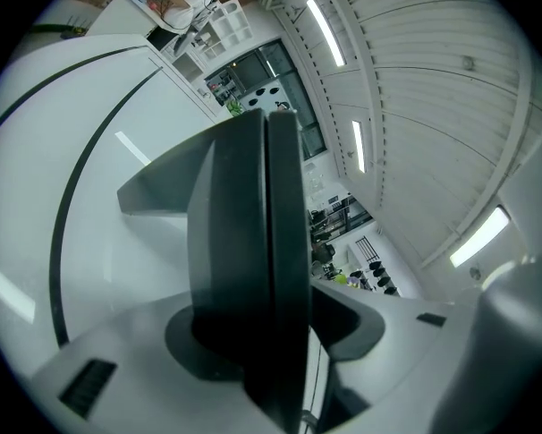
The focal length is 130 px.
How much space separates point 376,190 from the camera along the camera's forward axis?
108.88 inches

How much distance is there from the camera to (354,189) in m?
4.12

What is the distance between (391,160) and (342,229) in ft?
12.80

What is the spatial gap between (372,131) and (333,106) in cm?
159.6

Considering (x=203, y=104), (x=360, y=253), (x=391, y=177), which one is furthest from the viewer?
(x=360, y=253)

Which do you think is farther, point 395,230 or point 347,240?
point 347,240

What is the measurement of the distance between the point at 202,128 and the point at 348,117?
3.60 meters

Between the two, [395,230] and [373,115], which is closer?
[373,115]

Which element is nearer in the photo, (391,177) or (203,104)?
(203,104)

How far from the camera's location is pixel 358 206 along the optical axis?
525.7 cm

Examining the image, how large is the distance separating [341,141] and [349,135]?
0.59 meters

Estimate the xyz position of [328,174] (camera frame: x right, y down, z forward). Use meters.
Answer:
(2.063, -1.514, 4.502)

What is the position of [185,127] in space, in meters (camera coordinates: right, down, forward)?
(-0.149, -0.154, 0.188)

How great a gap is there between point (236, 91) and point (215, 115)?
11.776 ft

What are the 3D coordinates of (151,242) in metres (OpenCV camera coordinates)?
(-0.105, 0.023, 0.097)

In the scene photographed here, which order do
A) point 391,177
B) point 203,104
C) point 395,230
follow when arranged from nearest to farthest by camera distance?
point 203,104 → point 391,177 → point 395,230

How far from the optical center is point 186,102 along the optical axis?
219 mm

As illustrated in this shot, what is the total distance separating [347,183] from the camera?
4480mm

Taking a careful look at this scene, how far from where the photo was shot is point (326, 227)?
5261mm

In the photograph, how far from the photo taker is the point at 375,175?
2.45 meters

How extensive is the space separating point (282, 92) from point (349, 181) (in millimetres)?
3511

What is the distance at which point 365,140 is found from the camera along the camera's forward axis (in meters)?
2.35

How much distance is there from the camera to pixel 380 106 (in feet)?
4.67
